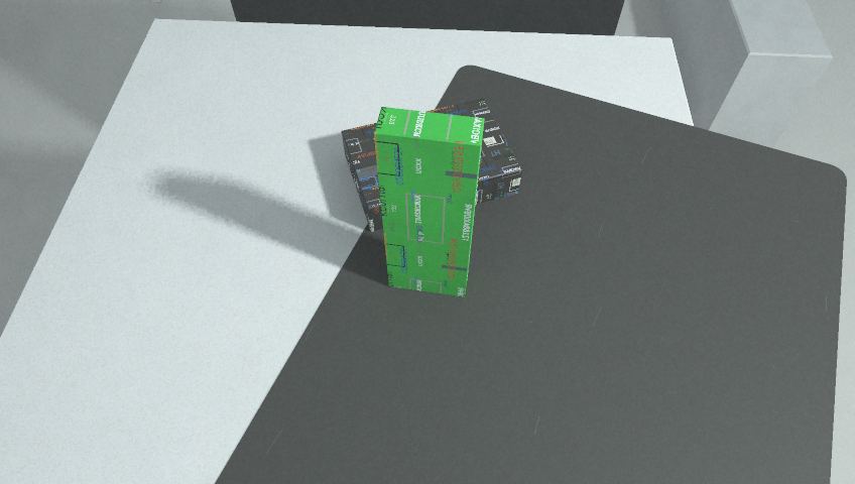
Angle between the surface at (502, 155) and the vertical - 90°
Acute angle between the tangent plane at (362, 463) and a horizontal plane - 0°
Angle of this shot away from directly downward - 34°
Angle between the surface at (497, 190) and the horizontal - 90°
